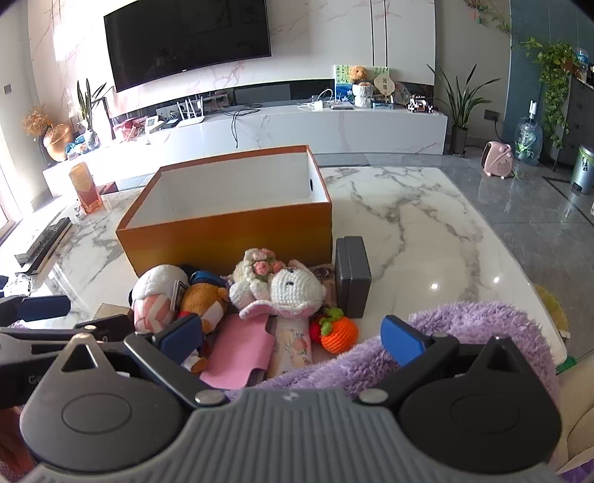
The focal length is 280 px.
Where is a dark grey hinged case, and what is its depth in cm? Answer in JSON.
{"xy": [352, 275], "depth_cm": 30.0}
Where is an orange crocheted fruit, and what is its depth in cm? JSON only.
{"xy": [339, 334], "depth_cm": 28.6}
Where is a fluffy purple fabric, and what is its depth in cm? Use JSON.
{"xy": [463, 326], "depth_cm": 16.1}
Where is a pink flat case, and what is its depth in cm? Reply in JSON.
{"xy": [238, 352], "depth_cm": 28.7}
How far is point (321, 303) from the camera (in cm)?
30.1
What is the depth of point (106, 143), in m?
1.804
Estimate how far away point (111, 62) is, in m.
1.389
